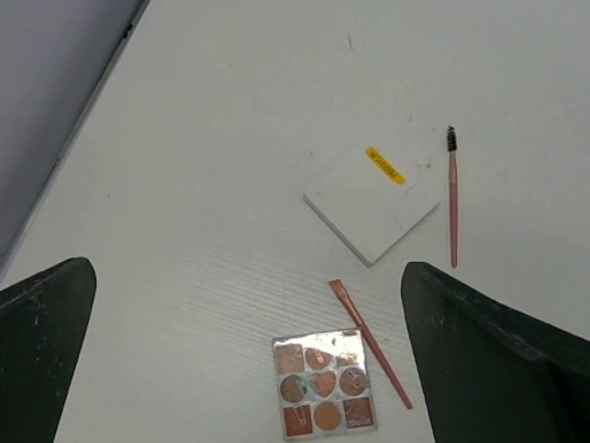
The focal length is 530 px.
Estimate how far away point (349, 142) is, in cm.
43.5
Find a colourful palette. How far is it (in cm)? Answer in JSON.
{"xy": [323, 383], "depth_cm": 36.6}
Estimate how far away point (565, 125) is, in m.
0.431
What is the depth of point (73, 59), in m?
0.470
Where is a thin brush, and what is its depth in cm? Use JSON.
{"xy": [452, 134], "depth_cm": 42.9}
